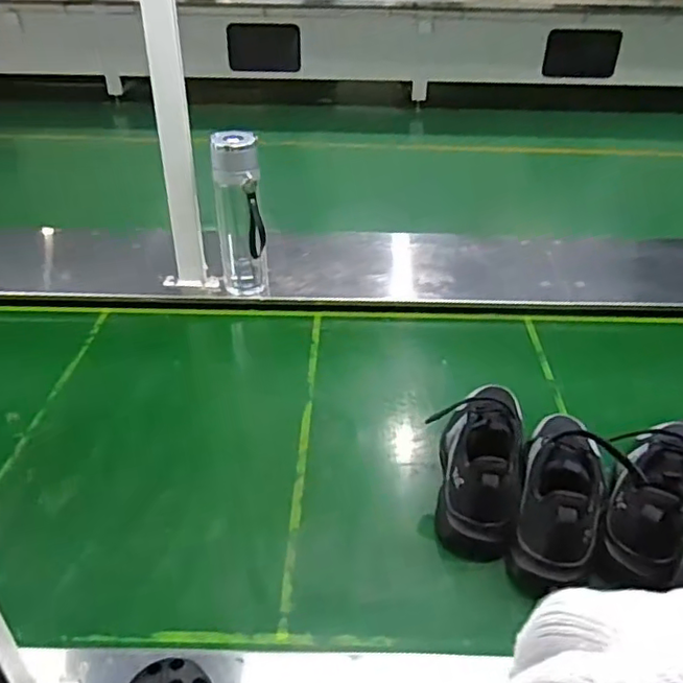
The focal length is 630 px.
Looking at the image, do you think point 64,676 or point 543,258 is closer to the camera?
point 64,676

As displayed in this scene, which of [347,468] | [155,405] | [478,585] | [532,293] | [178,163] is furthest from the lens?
[532,293]

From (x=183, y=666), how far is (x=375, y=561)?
10.26 inches

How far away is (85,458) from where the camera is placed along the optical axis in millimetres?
740

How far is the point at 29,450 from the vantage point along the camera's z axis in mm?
750

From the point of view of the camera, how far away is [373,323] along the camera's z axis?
99.6 cm

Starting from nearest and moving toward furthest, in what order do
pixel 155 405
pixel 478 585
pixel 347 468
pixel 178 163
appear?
pixel 478 585, pixel 347 468, pixel 155 405, pixel 178 163

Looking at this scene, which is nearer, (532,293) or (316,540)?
(316,540)

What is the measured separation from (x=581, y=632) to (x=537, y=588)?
15.87 inches

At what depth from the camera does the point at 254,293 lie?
1.029m

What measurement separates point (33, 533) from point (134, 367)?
292 mm

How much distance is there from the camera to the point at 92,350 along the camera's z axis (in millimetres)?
930

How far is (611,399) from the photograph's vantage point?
0.917 m

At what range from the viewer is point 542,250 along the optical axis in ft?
3.680

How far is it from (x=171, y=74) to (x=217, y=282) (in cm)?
32.8

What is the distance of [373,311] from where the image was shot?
3.392ft

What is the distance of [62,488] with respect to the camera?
701mm

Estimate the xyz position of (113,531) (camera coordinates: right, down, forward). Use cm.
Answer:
(-24.3, 20.2, 66.6)

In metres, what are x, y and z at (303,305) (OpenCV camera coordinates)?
(-0.063, -0.060, 1.036)

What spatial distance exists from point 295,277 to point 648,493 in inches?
27.90

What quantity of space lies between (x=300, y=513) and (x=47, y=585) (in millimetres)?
254

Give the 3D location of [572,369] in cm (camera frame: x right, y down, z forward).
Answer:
(34.7, 4.1, 93.9)
